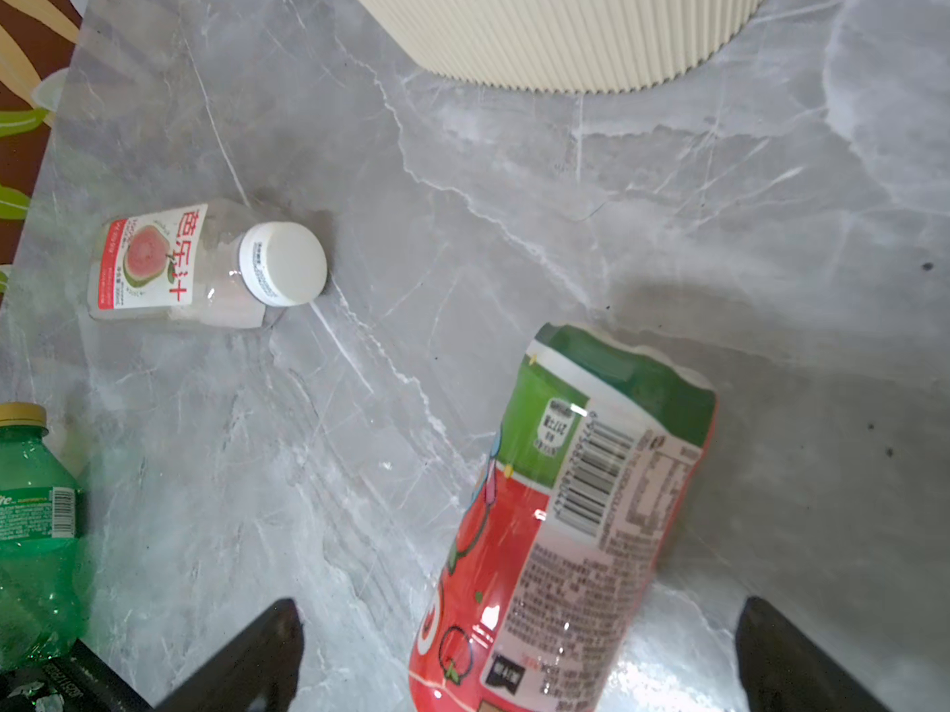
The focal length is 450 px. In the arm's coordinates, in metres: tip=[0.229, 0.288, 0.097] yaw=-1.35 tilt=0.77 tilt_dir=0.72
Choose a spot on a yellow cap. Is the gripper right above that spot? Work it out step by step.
Yellow cap: at (15, 416)
Spot straight below the gripper: (560, 592)
Offset right in the image: about -0.395 m
Offset up in the image: about 0.056 m
Image right, in the arm's axes = (cos(yaw), sin(yaw)) = (cos(-1.35), sin(-1.35)) = (0.219, -0.976)
Image up, in the arm's axes = (-sin(yaw), cos(yaw)) = (0.976, 0.219)
Move = offset right * image right + offset up * image up = -0.395 * (0.219, -0.976) + 0.056 * (0.976, 0.219) = (-0.032, 0.398) m
Target = tip + move = (0.229, 0.288) + (-0.032, 0.398) = (0.197, 0.686) m
Length of the move = sqrt((-0.032)^2 + 0.398^2) = 0.399 m
Lined up (within 0.02 m)? 0.399 >= 0.02, so no
